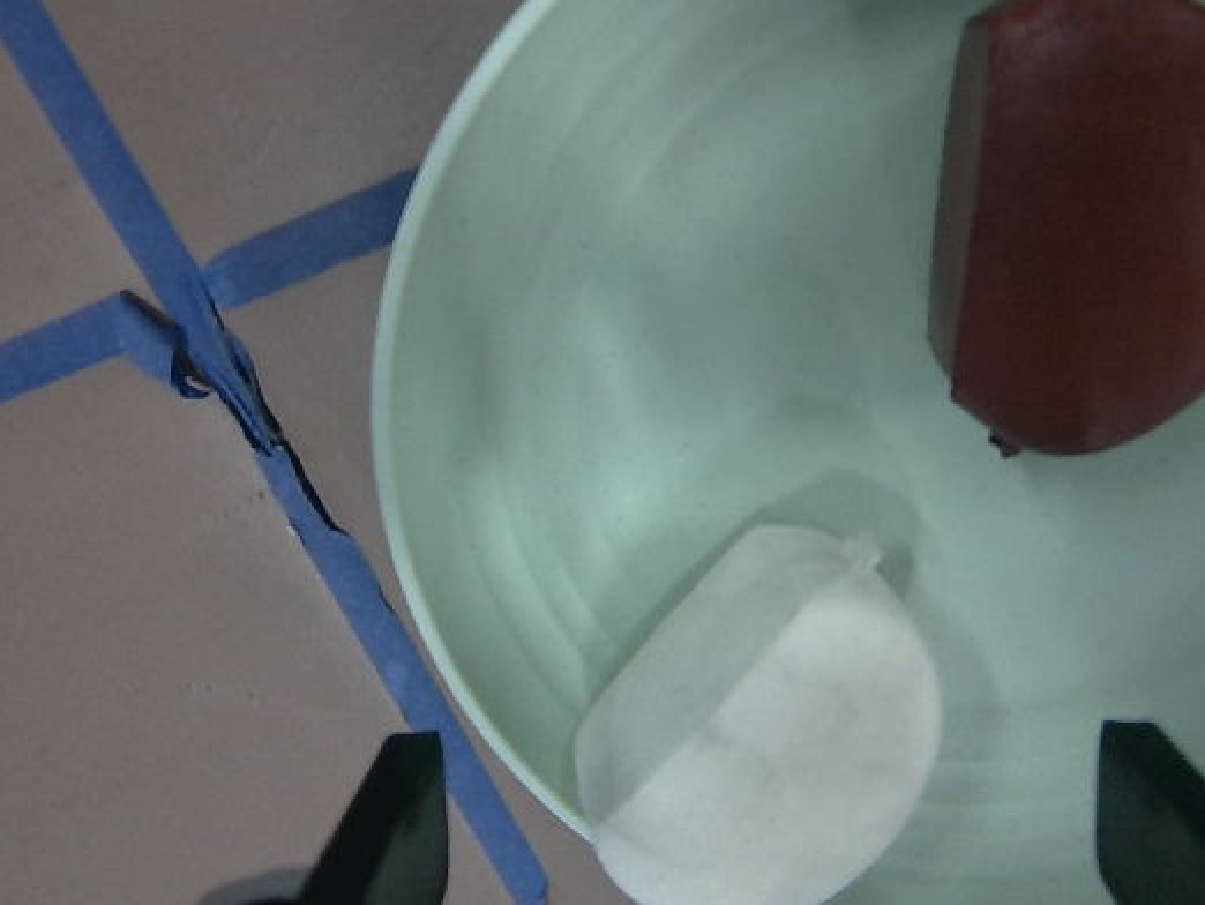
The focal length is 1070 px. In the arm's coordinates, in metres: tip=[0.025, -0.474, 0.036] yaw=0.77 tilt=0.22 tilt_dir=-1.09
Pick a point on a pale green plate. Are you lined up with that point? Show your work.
Pale green plate: at (652, 345)
Where the gripper would land: (763, 752)
Offset right in the picture ~ -0.019 m
Offset up in the picture ~ 0.054 m
Picture right, in the arm's axes = (cos(yaw), sin(yaw)) = (cos(0.77), sin(0.77)) = (0.718, 0.696)
Picture up, in the arm's axes = (-sin(yaw), cos(yaw)) = (-0.696, 0.718)
Move = offset right * picture right + offset up * picture up = -0.019 * (0.718, 0.696) + 0.054 * (-0.696, 0.718) = (-0.051, 0.026) m
Target = tip + move = (0.025, -0.474) + (-0.051, 0.026) = (-0.026, -0.448) m
Length of the move = sqrt((-0.051)**2 + 0.026**2) = 0.057 m
Lined up (within 0.02 m)? 0.057 >= 0.02, so no
